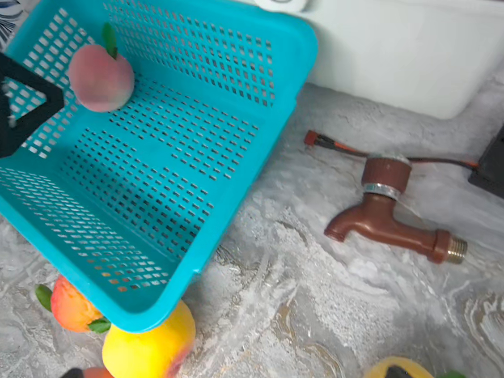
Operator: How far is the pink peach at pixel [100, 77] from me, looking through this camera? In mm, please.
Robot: Approx. 371 mm.
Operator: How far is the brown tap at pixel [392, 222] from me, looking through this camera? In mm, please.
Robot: Approx. 259 mm.
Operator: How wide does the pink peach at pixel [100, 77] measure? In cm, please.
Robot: Approx. 7.4 cm.
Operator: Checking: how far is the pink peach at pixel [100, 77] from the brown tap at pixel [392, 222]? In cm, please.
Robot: Approx. 36.2 cm.
